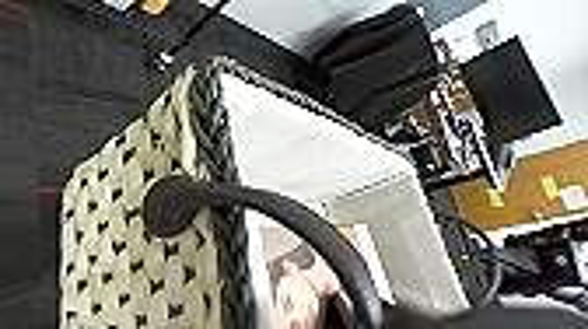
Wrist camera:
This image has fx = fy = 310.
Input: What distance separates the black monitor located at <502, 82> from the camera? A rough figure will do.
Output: ~185 centimeters
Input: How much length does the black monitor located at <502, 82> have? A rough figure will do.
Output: ~56 centimeters
